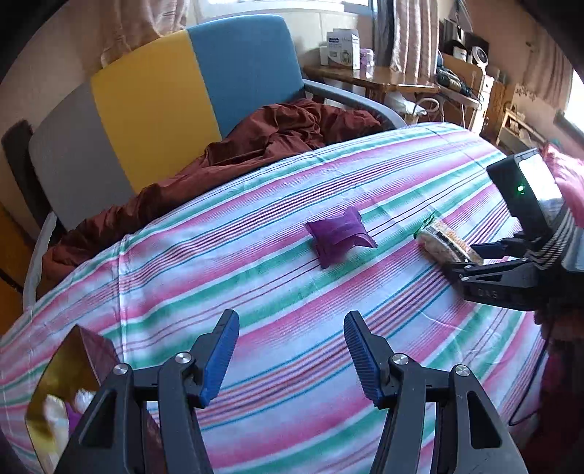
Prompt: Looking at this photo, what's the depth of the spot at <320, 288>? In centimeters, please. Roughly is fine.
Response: 21

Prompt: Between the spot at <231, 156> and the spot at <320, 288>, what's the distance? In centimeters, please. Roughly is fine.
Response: 36

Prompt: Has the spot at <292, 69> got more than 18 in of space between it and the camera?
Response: Yes.

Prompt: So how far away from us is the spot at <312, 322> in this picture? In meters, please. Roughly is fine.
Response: 0.19

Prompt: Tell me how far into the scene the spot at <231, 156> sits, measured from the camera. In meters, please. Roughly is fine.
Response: 0.43

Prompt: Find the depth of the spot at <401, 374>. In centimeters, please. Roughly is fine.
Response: 7

